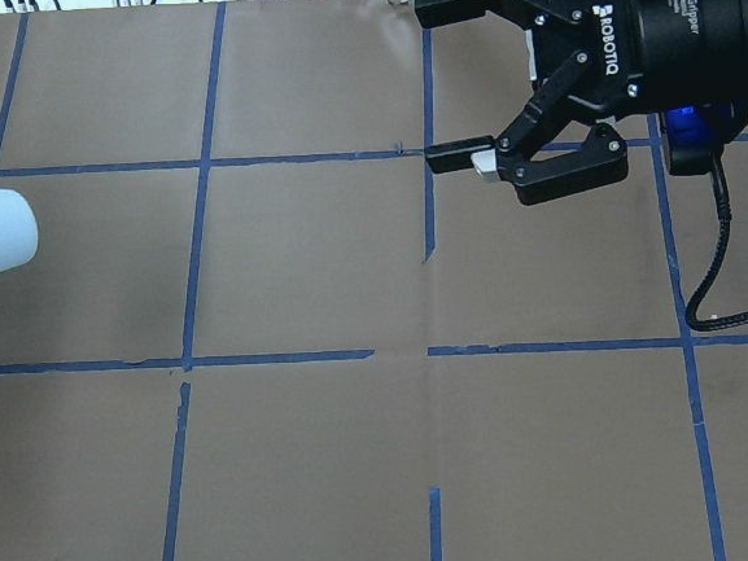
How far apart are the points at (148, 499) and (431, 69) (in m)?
0.57
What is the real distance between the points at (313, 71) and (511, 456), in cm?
51.2
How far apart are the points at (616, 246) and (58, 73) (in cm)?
67.0
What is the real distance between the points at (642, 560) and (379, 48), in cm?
63.9
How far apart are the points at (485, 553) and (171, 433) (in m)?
0.32
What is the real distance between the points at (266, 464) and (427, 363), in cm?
18.0
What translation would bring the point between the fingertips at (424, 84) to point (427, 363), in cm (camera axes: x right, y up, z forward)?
0.7, -15.4, 37.3
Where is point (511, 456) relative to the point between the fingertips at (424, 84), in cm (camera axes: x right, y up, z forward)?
8.4, -24.0, 33.0
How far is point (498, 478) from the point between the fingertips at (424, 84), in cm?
42.3
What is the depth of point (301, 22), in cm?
107.3
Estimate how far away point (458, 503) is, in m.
0.82
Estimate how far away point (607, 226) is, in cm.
93.4
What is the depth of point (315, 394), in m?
0.87
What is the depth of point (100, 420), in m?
0.87
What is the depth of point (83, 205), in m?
0.98
